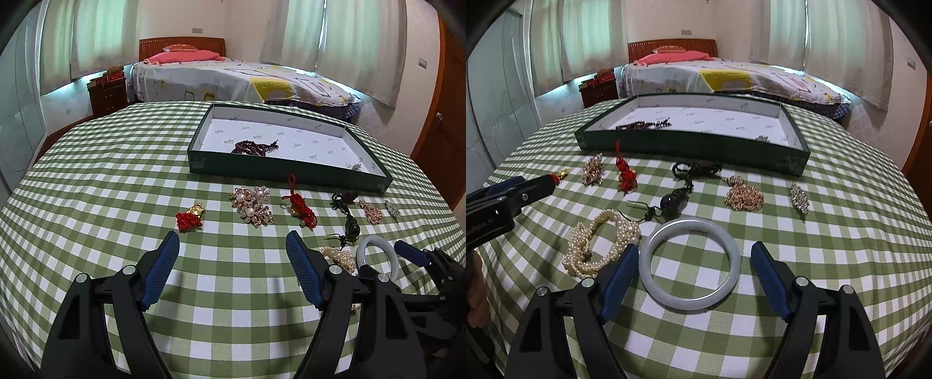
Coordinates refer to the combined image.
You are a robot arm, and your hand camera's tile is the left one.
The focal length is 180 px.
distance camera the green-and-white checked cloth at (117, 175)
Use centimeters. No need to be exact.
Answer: 22 cm
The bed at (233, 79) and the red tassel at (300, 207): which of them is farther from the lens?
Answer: the bed
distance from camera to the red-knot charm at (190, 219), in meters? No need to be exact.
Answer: 0.17 m
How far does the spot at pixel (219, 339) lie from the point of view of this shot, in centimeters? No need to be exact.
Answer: 10 cm
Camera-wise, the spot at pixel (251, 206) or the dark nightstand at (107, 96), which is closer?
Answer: the spot at pixel (251, 206)
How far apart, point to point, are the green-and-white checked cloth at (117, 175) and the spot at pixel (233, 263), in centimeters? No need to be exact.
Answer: 20 cm
